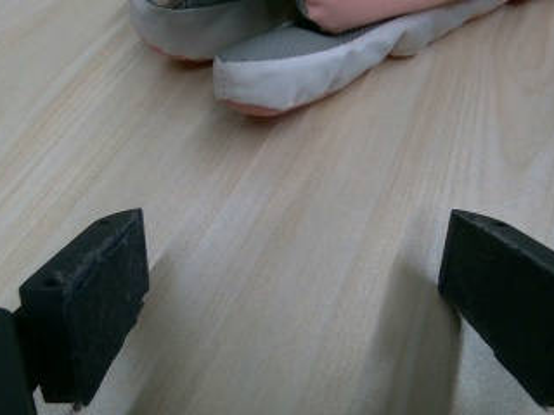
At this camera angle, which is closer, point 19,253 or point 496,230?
point 496,230

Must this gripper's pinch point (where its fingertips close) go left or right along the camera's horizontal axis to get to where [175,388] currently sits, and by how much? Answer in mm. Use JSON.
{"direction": "left", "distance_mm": 29}

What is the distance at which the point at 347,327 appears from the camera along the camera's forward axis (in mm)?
99

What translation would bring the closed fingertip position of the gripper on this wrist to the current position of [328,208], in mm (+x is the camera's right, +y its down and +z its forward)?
(11, -7, 1)

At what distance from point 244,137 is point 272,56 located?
2.8 cm

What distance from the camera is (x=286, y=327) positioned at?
0.321 feet

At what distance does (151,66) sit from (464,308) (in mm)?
130

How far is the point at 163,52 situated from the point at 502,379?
5.59 inches

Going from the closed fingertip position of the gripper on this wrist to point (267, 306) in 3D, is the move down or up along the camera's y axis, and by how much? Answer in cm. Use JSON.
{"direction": "down", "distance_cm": 1.9}

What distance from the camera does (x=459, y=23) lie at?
0.152 metres

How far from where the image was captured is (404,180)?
121 millimetres

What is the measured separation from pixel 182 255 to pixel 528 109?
131mm

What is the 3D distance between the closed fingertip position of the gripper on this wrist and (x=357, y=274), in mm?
22

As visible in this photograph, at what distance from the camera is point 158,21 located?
0.398 feet

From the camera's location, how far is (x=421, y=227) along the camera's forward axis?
0.373ft

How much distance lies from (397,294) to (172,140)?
8.5 cm

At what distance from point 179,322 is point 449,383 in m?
0.069

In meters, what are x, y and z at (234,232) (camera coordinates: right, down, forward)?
(-0.013, 0.007, 0.110)

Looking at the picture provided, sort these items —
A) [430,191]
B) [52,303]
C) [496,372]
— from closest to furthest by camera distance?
[52,303] → [496,372] → [430,191]

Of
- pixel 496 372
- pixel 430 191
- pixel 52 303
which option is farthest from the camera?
pixel 430 191

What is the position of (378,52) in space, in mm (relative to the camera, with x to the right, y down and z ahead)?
(36, -55, 133)

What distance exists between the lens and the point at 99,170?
0.118 meters

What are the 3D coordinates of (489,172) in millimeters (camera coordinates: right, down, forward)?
(69, -12, 124)

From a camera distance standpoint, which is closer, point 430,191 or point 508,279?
point 508,279

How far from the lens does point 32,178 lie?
115 millimetres

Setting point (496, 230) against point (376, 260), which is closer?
point (496, 230)

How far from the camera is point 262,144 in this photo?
126 mm
